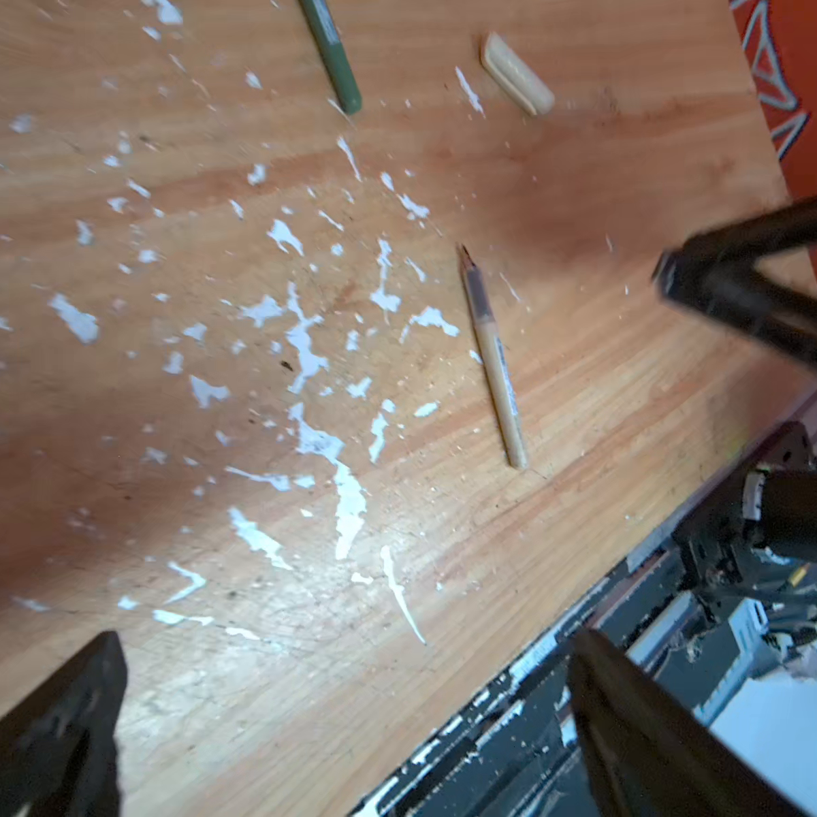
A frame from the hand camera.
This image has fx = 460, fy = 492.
<question>What's the spacing between the jaw tips and the green pen at x=342, y=69? A rough figure will do.</question>
<answer>Roughly 25 cm.</answer>
<question>sideways + vertical offset from gripper axis to the bare tan pen at x=483, y=318
A rough figure will do.</question>
<answer>Right by 8 cm; up by 1 cm.</answer>
<question>33 cm forward along the gripper axis — would that still leave it short of the bare tan pen at x=483, y=318? True or false?</question>
<answer>False.</answer>
